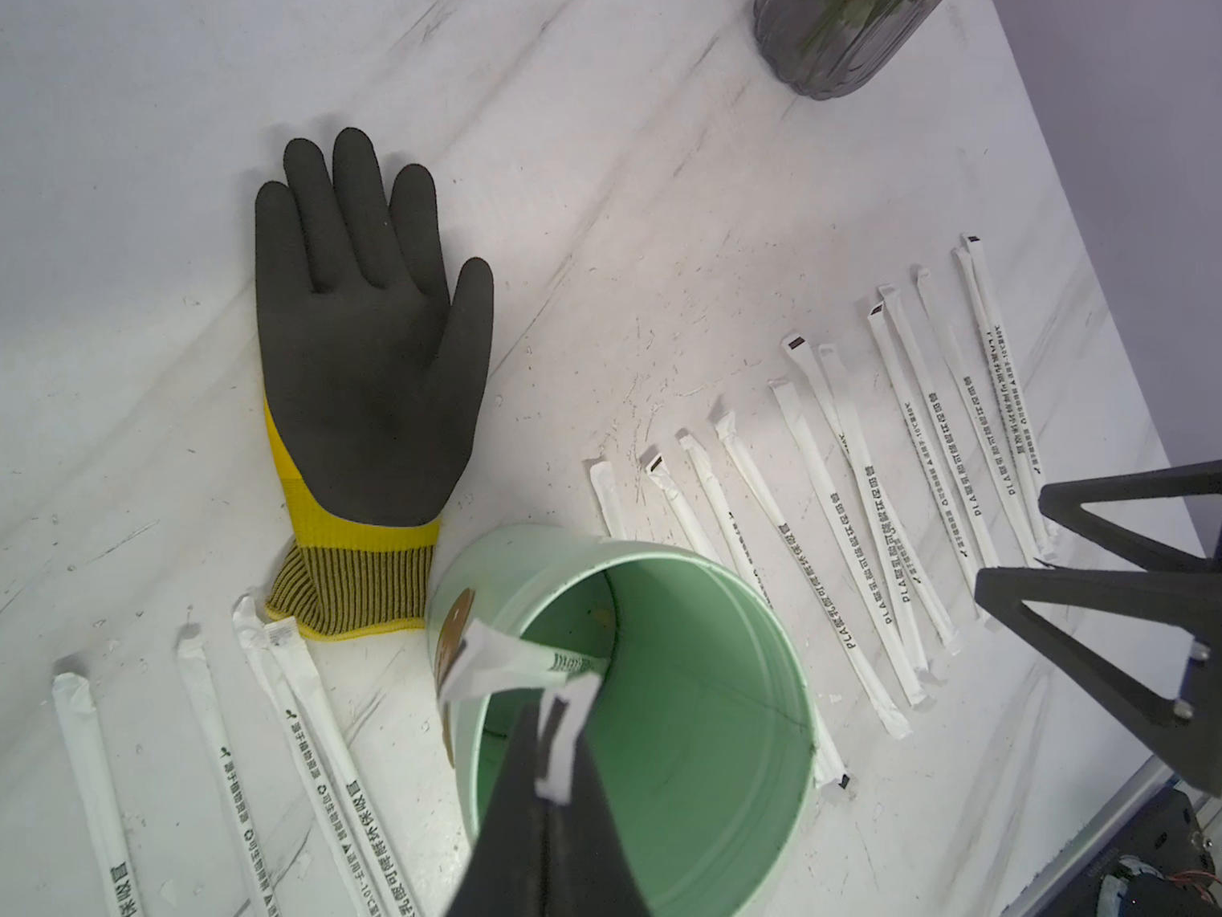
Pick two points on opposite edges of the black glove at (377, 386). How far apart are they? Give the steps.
Physical size ≈ 23.2 cm
Opposite edges: (370, 142), (384, 630)
Apparent size = √((384 - 370)² + (630 - 142)²) = 488 px
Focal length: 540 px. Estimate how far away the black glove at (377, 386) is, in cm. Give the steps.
Distance = focal length × physical size / apparent size = 540 × 23.2 / 488 = 25.7 cm
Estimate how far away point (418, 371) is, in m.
0.280
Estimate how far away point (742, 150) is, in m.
0.376
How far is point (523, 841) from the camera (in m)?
0.065
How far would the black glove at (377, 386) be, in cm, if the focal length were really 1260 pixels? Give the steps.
Distance = focal length × physical size / apparent size = 1260 × 23.2 / 488 = 59.9 cm
